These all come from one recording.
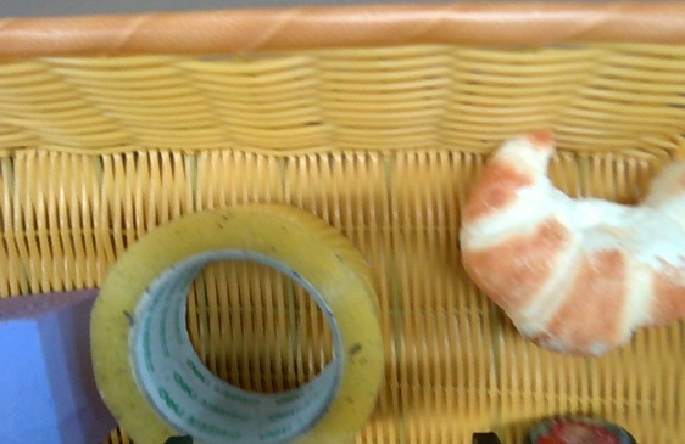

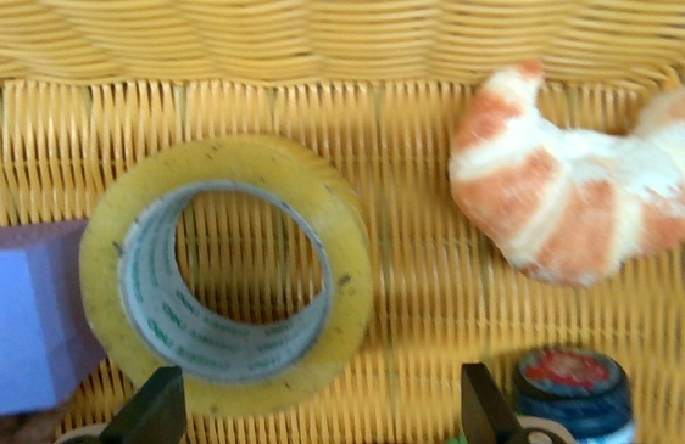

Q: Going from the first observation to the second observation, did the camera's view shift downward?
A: yes
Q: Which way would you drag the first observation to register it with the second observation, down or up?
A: up
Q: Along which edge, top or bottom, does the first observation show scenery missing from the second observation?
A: top
